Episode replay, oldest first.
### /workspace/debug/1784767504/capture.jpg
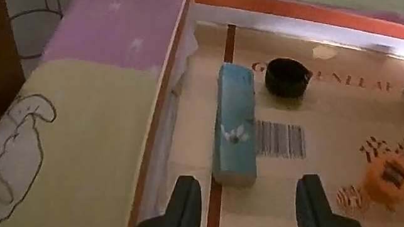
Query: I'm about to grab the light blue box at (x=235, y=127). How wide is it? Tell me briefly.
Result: That'd be about 2.2 cm.
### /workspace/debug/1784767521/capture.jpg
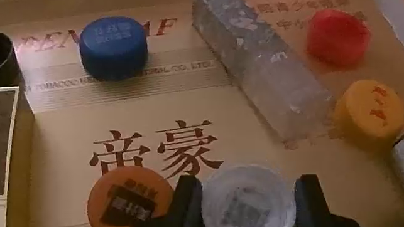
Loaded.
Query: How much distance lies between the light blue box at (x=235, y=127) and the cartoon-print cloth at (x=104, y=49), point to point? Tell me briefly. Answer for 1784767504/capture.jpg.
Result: Around 11.8 cm.
